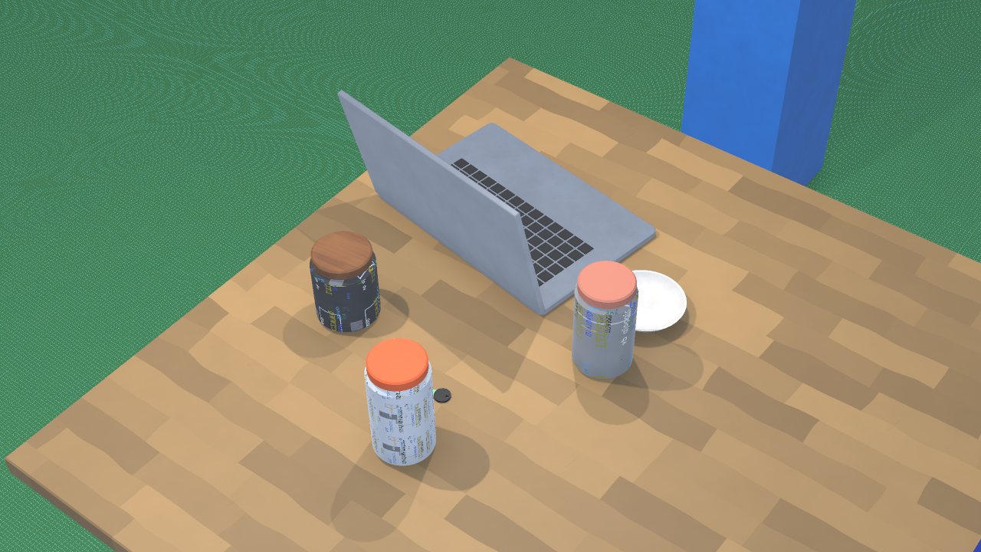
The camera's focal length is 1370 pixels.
The width across the jar at column 400, row 401 works out to 0.07 m.
